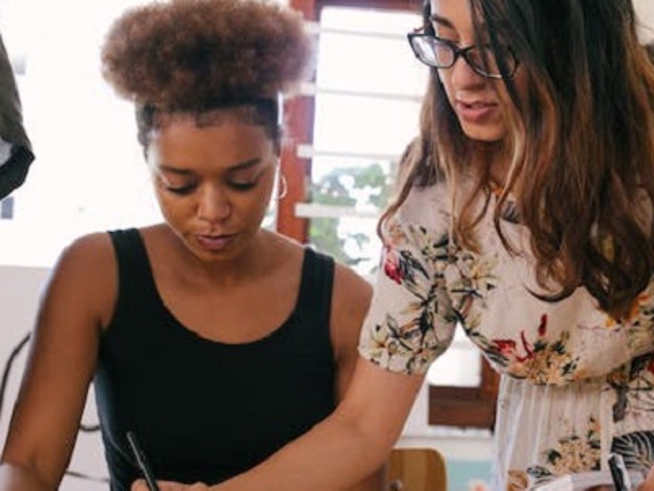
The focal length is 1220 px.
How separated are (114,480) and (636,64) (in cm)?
85

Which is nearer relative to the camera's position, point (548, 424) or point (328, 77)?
point (548, 424)

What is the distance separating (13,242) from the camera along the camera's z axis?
3.26m

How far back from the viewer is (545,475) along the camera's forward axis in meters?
1.44

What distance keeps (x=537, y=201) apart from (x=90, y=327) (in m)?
0.59

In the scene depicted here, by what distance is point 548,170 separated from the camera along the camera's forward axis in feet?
4.09

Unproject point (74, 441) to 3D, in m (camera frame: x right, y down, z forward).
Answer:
(-0.30, 0.23, 1.46)

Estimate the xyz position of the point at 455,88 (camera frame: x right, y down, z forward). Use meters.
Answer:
(0.13, -0.16, 1.25)

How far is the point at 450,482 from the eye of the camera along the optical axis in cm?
339

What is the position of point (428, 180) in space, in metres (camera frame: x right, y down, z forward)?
(0.12, -0.08, 1.42)

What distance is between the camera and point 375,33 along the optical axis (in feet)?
11.9

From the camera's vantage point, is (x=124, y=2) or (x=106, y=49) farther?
(x=124, y=2)

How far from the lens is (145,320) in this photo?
5.13 ft

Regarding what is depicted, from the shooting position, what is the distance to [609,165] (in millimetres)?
1277

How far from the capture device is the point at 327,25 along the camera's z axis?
361 centimetres

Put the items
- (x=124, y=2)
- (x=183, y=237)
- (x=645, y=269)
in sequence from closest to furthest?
(x=645, y=269), (x=183, y=237), (x=124, y=2)

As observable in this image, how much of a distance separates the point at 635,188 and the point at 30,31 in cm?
240

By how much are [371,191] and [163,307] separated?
203 cm

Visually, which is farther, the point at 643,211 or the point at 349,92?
the point at 349,92

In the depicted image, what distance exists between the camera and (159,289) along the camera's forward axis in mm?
1587

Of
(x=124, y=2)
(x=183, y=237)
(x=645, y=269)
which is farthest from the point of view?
(x=124, y=2)

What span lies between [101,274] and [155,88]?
0.25m

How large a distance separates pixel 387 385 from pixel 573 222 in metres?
0.29
